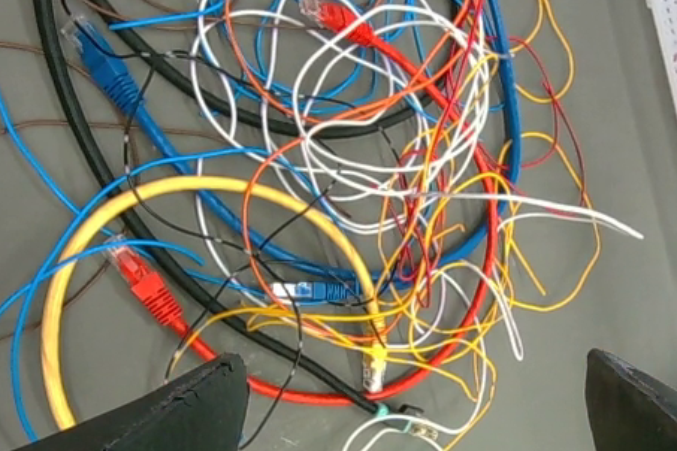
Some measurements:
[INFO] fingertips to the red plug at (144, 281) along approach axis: 8.5 cm
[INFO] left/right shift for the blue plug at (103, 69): Left: 13.6 cm
